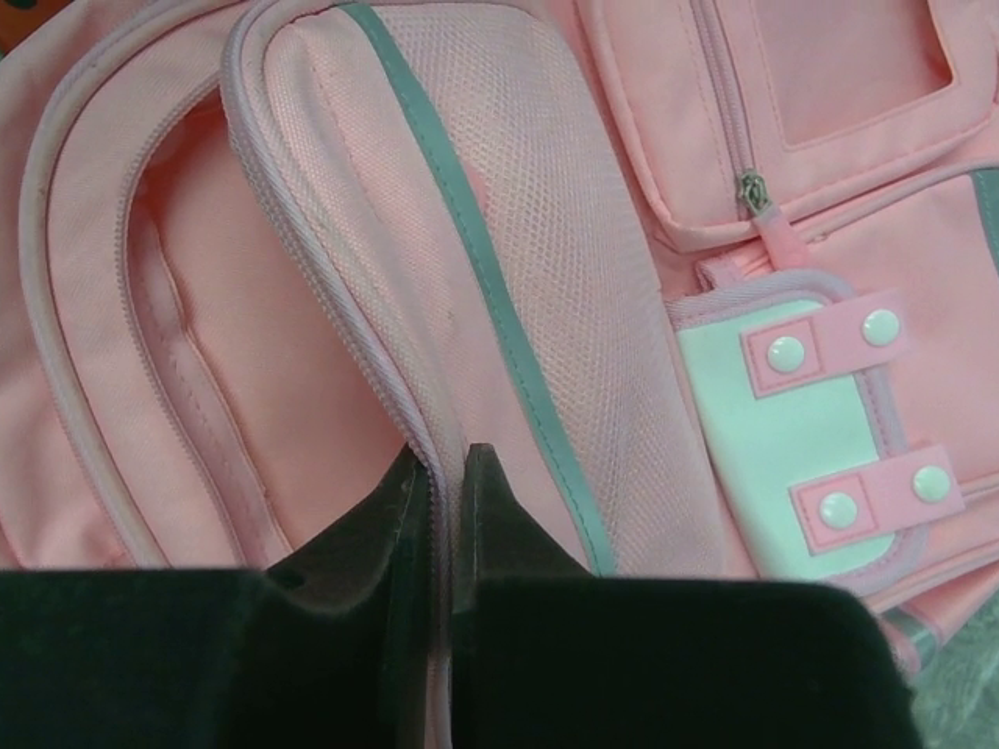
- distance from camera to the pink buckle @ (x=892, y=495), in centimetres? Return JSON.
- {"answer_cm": 23.4}
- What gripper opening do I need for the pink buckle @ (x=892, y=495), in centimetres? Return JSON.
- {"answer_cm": 2.4}
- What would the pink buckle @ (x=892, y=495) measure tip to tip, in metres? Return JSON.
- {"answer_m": 0.055}
